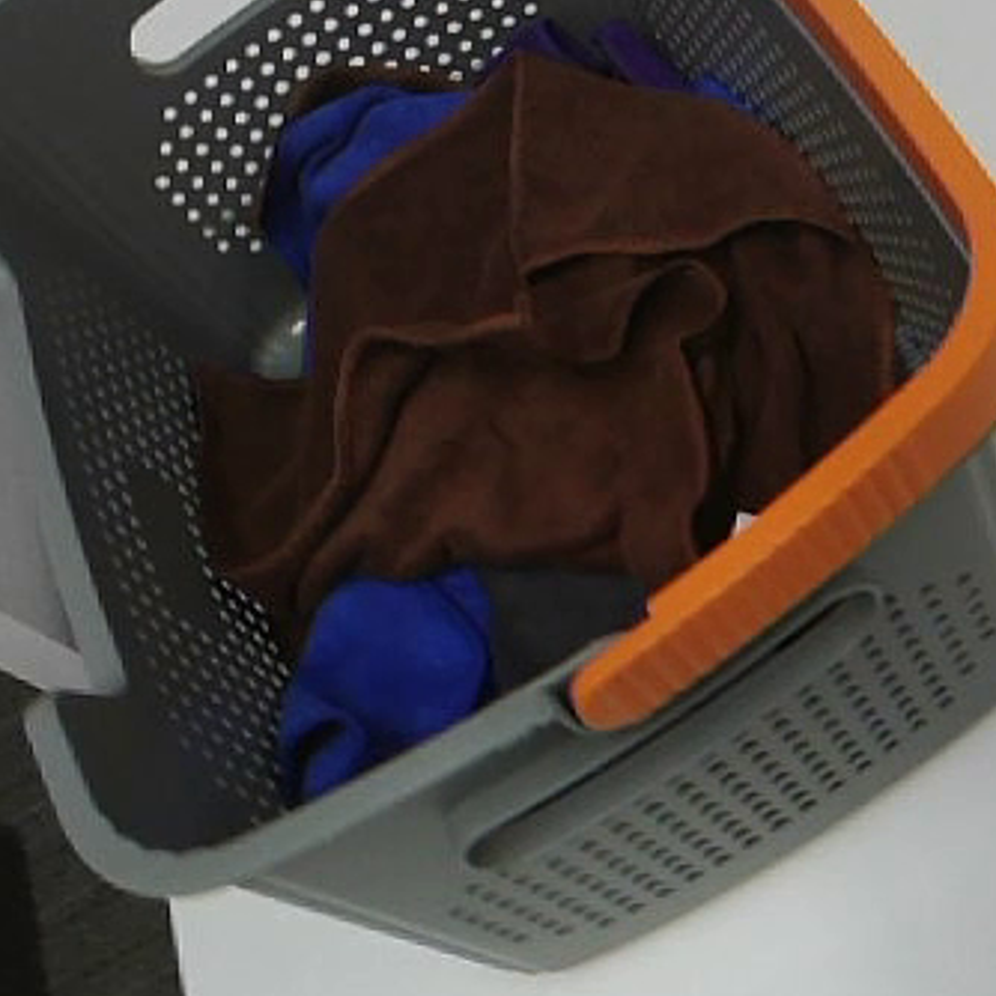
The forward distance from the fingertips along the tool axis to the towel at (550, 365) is 15 inches.
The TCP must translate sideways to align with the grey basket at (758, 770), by 2 inches right.
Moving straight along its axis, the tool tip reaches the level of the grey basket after 10 inches.
